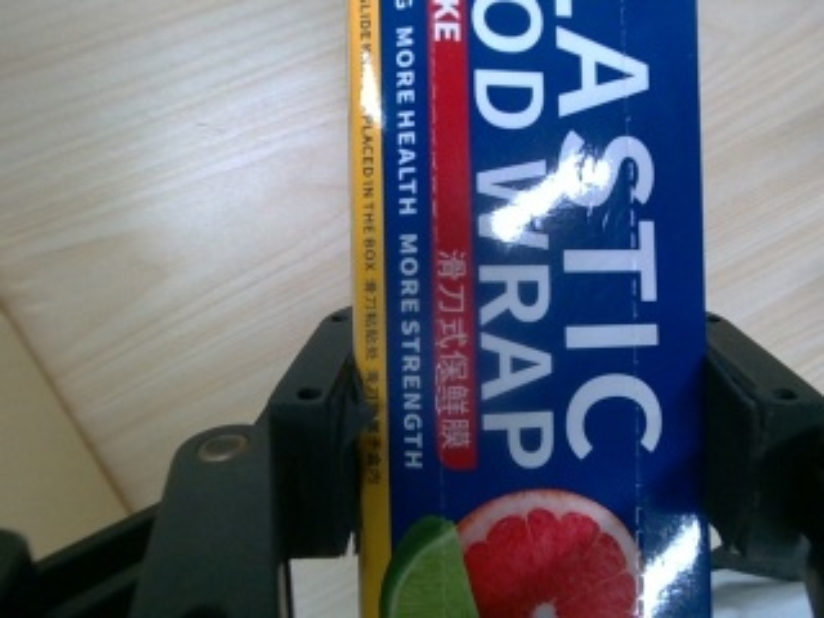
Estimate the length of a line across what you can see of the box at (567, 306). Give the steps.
Actual size ~ 5.3 cm
Edge pixels: (356, 310), (701, 304)
Size in pixels = sqrt((701 - 356)**2 + (310 - 304)**2) = 345 px
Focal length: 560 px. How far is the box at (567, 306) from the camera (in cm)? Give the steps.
Depth = focal length * actual size / size in pixels = 560 * 5.3 / 345 = 8.6 cm
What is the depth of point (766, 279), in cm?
28.0
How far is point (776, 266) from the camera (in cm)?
28.1
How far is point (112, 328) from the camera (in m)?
0.21
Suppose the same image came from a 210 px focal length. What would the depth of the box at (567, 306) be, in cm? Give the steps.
Depth = focal length * actual size / size in pixels = 210 * 5.3 / 345 = 3.2 cm
